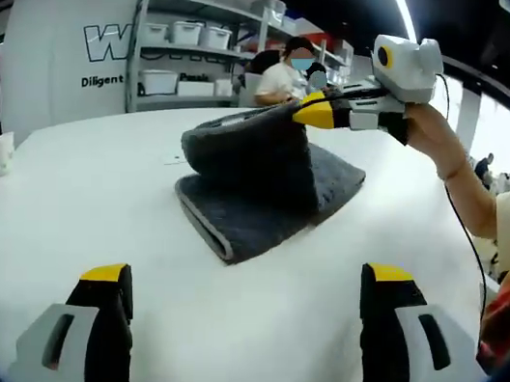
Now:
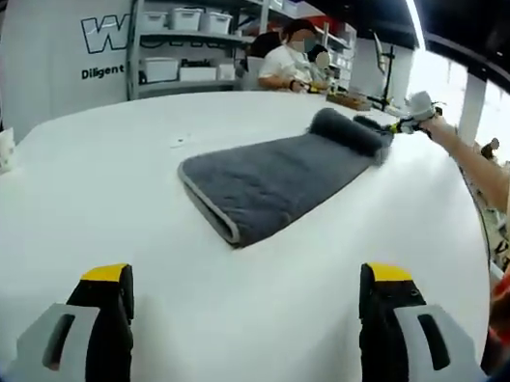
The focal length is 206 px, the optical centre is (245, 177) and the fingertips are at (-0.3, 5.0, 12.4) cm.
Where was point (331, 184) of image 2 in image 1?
[325, 203]
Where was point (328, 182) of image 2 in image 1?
[322, 201]
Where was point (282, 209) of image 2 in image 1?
[274, 228]
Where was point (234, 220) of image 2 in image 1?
[228, 239]
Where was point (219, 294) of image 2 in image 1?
[213, 308]
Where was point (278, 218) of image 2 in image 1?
[271, 236]
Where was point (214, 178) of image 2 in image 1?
[210, 197]
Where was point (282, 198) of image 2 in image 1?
[274, 216]
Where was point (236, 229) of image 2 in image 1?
[229, 247]
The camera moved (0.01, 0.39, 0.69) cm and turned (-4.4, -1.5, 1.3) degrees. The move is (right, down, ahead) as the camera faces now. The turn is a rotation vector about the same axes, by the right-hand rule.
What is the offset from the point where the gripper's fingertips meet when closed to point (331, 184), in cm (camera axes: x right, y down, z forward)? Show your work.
In image 1: (325, 203)
Lens distortion: small
Corrected for the turn = (325, 203) rotated by (4.4, 1.5, -1.3) degrees = (331, 185)
Disparity in y = 185 - 184 = 1 px, too small to triangulate
Depth by eye: about 26.9 cm
Right of the camera: about 12.0 cm
Down from the camera: about 1.0 cm
From the fingertips = (right, down, depth) - fingertips = (12.0, 1.0, 26.9) - (-0.3, 5.0, 12.4) = (12.3, -4.0, 14.5) cm
Between the fingers? no
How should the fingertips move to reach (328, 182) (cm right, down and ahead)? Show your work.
In image 1: (322, 201)
Lens distortion: small
Corrected for the turn = (322, 201) rotated by (4.4, 1.5, -1.3) degrees = (328, 183)
Disparity in y = 183 - 182 = 1 px, too small to triangulate
Depth by eye: about 27.1 cm
Right of the camera: about 11.6 cm
Down from the camera: about 0.7 cm
From the fingertips = (right, down, depth) - fingertips = (11.6, 0.7, 27.1) - (-0.3, 5.0, 12.4) = (11.9, -4.3, 14.7) cm
Between the fingers? no
